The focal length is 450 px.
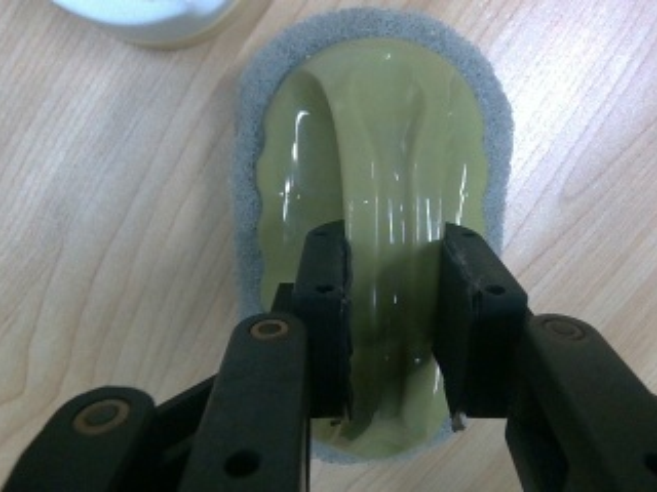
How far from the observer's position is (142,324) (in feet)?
0.534

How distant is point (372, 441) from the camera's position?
99 mm

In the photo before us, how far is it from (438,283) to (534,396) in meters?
0.032

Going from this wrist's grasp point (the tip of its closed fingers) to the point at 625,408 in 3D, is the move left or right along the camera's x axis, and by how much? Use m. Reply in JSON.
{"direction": "right", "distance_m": 0.022}

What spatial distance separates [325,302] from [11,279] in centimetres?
13.7

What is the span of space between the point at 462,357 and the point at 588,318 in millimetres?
113

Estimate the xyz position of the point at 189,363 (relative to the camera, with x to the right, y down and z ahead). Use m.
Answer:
(-0.051, 0.043, 0.166)

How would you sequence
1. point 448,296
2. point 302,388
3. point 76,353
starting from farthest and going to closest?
1. point 76,353
2. point 448,296
3. point 302,388

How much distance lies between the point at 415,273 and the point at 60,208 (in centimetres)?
12.5

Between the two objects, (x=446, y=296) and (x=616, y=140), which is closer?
(x=446, y=296)

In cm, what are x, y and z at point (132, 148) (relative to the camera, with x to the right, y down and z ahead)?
(-6.4, -3.2, 15.0)

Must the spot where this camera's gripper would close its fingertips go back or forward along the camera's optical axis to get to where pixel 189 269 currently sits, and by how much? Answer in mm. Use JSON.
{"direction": "forward", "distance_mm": 46}

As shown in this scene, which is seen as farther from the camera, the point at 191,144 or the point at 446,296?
the point at 191,144

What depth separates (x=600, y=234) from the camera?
0.158m

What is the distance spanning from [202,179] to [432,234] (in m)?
0.089

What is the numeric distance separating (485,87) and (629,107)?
0.199ft

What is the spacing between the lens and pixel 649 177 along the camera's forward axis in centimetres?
15.4

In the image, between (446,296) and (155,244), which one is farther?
(155,244)

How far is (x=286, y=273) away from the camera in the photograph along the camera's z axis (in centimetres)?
12.5

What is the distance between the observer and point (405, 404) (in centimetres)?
9.7

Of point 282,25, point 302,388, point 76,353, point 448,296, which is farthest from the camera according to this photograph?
point 76,353

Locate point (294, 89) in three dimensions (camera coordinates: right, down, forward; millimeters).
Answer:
(-8, -38, 108)

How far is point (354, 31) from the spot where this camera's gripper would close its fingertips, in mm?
66

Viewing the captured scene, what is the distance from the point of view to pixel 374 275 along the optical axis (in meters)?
0.093

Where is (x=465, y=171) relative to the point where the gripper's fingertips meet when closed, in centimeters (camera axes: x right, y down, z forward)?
(2.1, -2.7, 0.2)

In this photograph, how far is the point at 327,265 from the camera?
85 millimetres

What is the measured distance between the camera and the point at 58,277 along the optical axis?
0.520 ft
